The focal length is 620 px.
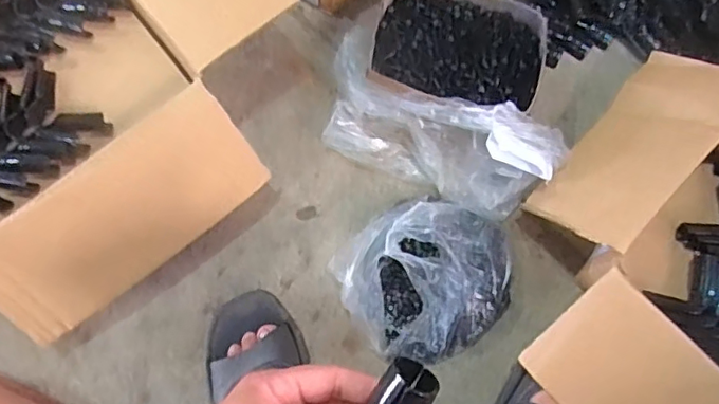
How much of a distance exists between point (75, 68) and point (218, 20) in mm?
186

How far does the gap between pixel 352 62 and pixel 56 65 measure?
34.2 cm

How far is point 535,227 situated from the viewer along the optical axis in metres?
0.76

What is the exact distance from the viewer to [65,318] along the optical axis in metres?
0.64

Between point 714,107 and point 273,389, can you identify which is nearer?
point 273,389

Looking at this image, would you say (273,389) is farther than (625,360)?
No

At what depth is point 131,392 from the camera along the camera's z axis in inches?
27.30

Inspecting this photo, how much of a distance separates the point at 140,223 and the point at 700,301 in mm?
574

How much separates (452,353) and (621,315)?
18.7 centimetres

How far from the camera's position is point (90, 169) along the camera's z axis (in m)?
0.62

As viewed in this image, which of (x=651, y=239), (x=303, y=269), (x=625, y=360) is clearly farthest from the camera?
(x=303, y=269)

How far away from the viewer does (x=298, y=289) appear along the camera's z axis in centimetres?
72.5

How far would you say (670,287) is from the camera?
0.64 m

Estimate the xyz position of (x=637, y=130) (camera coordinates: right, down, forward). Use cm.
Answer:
(31.3, -8.1, 70.2)

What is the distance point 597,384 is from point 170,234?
0.46 metres

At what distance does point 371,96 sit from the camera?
738mm

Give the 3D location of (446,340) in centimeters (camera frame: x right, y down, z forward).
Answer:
(9.5, 15.0, 67.5)

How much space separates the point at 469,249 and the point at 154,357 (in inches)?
14.76

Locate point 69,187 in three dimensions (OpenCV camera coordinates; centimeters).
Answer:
(-28.3, -1.4, 60.6)

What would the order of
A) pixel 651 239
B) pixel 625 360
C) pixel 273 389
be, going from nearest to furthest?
pixel 273 389 → pixel 625 360 → pixel 651 239

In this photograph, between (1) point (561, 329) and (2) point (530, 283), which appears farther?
(2) point (530, 283)

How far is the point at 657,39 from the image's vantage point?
0.82 metres

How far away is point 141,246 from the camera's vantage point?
0.65m
